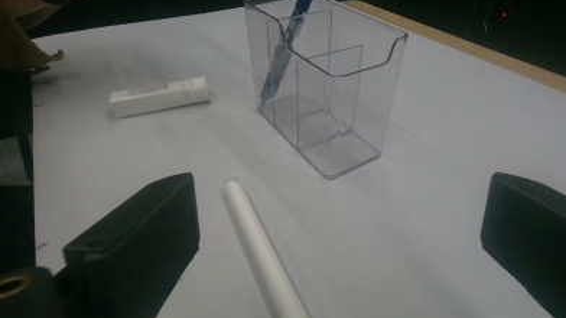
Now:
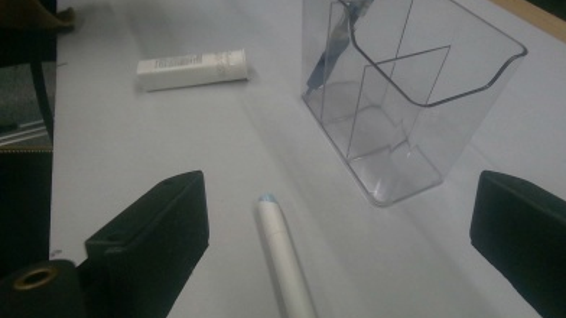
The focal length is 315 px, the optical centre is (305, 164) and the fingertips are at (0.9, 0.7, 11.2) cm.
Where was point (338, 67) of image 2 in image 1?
[284, 83]
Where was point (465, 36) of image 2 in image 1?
[369, 35]
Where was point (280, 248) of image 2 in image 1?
[246, 215]
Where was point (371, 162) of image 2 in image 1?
[319, 148]
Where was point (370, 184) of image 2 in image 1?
[319, 164]
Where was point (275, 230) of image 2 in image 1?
[239, 202]
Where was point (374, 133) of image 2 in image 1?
[321, 128]
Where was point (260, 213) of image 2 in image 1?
[227, 193]
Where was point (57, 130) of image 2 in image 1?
[35, 155]
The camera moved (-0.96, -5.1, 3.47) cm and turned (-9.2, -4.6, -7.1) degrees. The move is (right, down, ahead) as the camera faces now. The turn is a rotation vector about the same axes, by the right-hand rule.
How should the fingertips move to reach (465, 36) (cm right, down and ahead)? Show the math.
Match in image 1: (369, 35)
Lens distortion: small
With the camera's turn undone = (369, 35) rotated by (9.2, 4.6, 7.1) degrees = (423, -21)
Shift in y = -21 - 36 = -57 px
Pixels from centre = -21 - 164 = -185 px
Depth = (focal length · move down - pixels from centre · move ahead) / shift = (315 · (-5.1) - (-185) · 3.47) / (-57) = (-1606.5 - (-641.95)) / (-57) = -964.55 / (-57) = 16.9 cm
Right of the camera = (x - centre x) · depth / focal length = (465 - 305) · 16.9 / 315 = 8.6 cm
Down from the camera = (y - centre y) · depth / focal length = (36 - 164) · 16.9 / 315 = -6.9 cm
From the fingertips = (right, down, depth) - fingertips = (8.6, -6.9, 16.9) - (0.9, 0.7, 11.2) = (7.7, -7.6, 5.7) cm
Between the fingers? no
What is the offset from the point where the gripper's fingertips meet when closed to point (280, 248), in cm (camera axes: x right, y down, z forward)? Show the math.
Match in image 1: (246, 215)
Lens distortion: small
With the camera's turn undone = (246, 215) rotated by (9.2, 4.6, 7.1) degrees = (270, 158)
Shift in y = 158 - 248 = -90 px
Pixels from centre = 158 - 164 = -6 px
Depth = (focal length · move down - pixels from centre · move ahead) / shift = (315 · (-5.1) - (-6) · 3.47) / (-90) = (-1606.5 - (-20.82)) / (-90) = -1585.68 / (-90) = 17.6 cm
Right of the camera = (x - centre x) · depth / focal length = (280 - 305) · 17.6 / 315 = -1.4 cm
Down from the camera = (y - centre y) · depth / focal length = (248 - 164) · 17.6 / 315 = 4.7 cm
From the fingertips = (right, down, depth) - fingertips = (-1.4, 4.7, 17.6) - (0.9, 0.7, 11.2) = (-2.3, 4.0, 6.4) cm
Between the fingers? no
